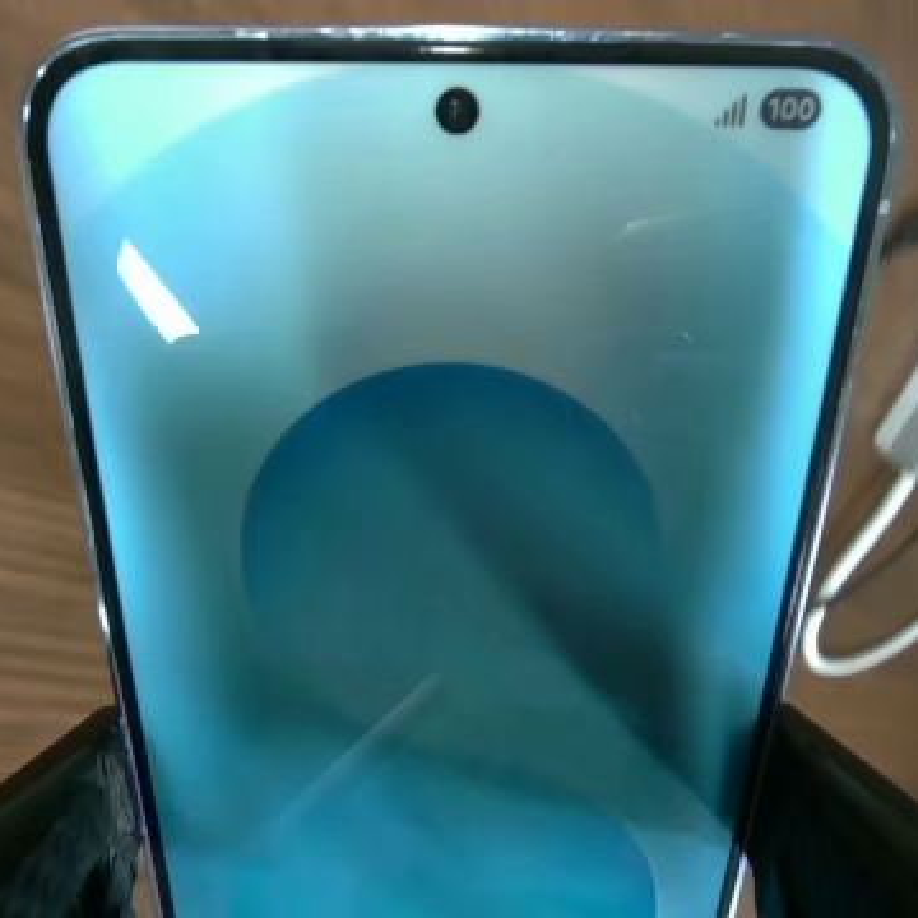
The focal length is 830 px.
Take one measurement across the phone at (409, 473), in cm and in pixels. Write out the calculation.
Real size ~ 7.0 cm
Opposite edges: (77, 473), (827, 473)
Apparent size = 827 - 77 = 750 px
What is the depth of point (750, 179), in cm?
6.7
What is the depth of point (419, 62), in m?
0.07
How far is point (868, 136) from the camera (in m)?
0.07
